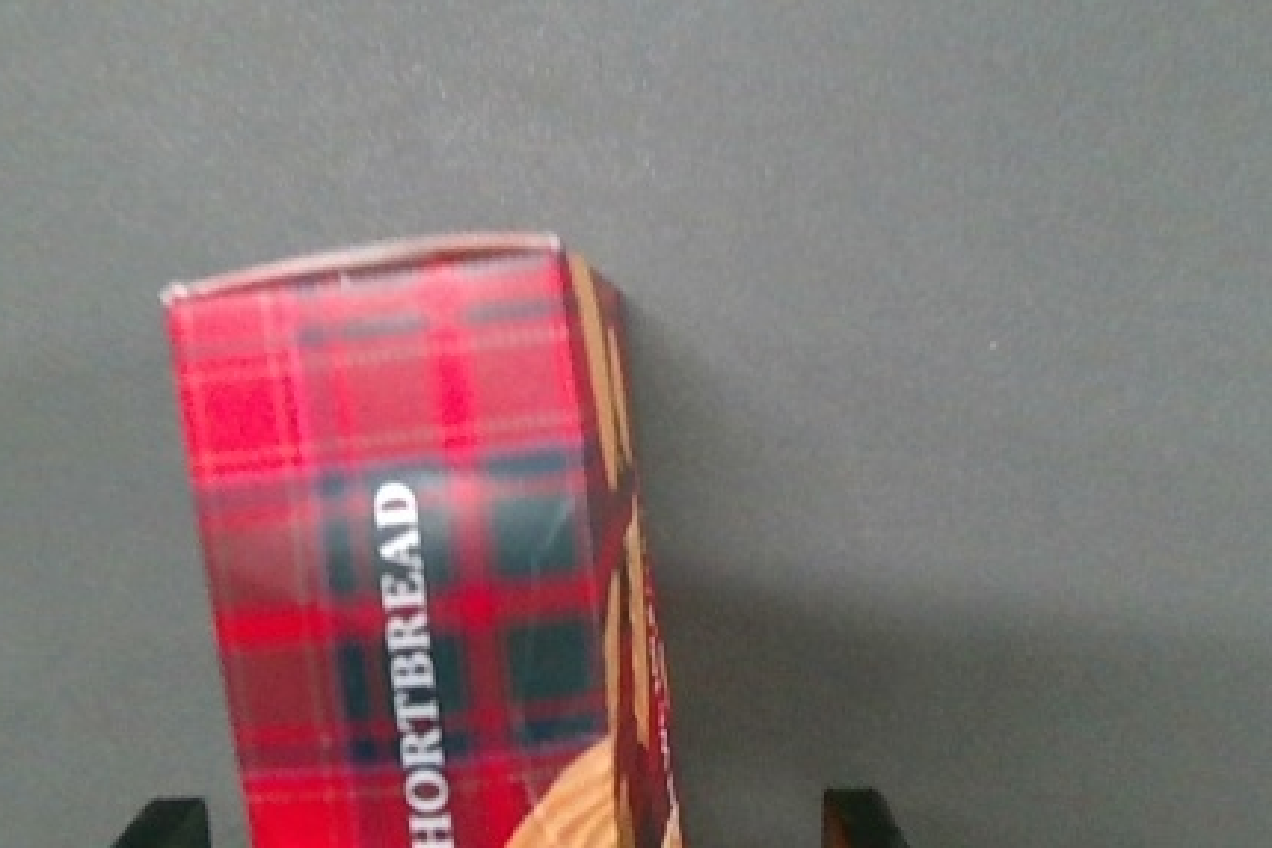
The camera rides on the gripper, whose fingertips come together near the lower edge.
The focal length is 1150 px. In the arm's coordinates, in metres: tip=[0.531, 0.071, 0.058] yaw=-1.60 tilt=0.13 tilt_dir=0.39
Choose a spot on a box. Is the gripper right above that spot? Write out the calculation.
Box: pixel (431, 692)
Where the gripper would land: (507, 807)
Offset right in the picture ≈ -0.001 m
Offset up in the picture ≈ 0.029 m
Picture right, in the arm's axes = (cos(yaw), sin(yaw)) = (cos(-1.60), sin(-1.60)) = (-0.029, -1.000)
Picture up, in the arm's axes = (-sin(yaw), cos(yaw)) = (1.000, -0.029)
Move = offset right * picture right + offset up * picture up = -0.001 * (-0.029, -1.000) + 0.029 * (1.000, -0.029) = (0.029, 0.000) m
New position = tip + move = (0.531, 0.071) + (0.029, 0.000) = (0.560, 0.071) m
Distance to move = sqrt(0.029^2 + 0.000^2) = 0.029 m
Lined up (within 0.02 m)? 0.029 >= 0.02, so no
